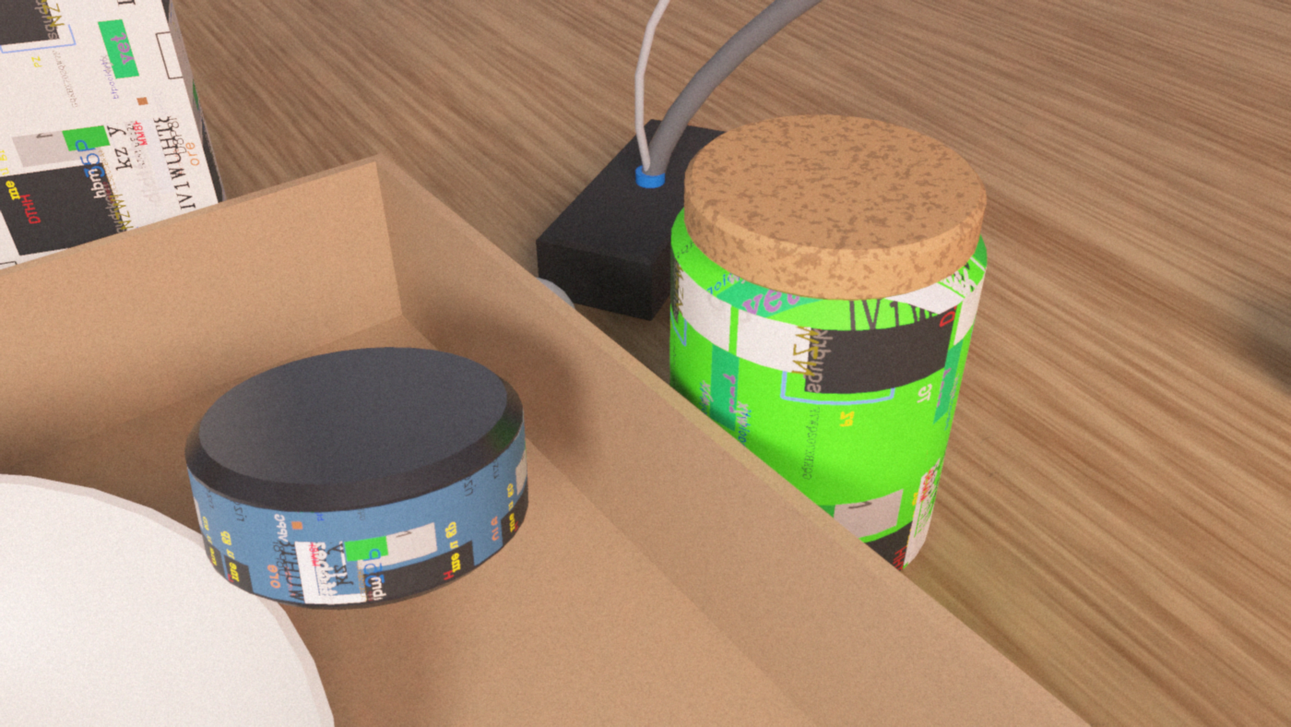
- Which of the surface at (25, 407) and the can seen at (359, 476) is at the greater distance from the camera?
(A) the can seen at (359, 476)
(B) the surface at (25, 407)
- B
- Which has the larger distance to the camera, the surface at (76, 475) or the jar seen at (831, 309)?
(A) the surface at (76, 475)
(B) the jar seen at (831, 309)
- A
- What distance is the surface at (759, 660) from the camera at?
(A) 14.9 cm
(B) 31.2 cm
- B
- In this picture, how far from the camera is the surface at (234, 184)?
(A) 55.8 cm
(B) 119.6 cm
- A
